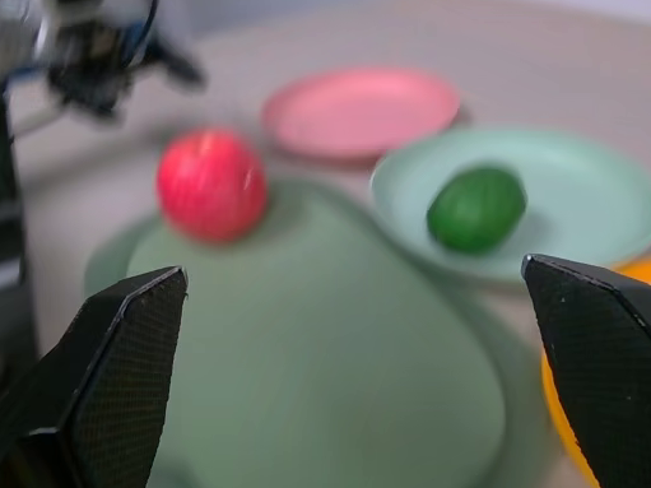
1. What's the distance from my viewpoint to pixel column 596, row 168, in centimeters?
I'd estimate 37.9cm.
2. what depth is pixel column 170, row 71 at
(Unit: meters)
It's about 0.448m away.
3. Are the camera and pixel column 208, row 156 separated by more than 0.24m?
yep
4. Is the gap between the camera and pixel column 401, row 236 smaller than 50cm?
yep
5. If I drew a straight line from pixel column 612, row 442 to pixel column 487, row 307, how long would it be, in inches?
They're about 8.9in apart.
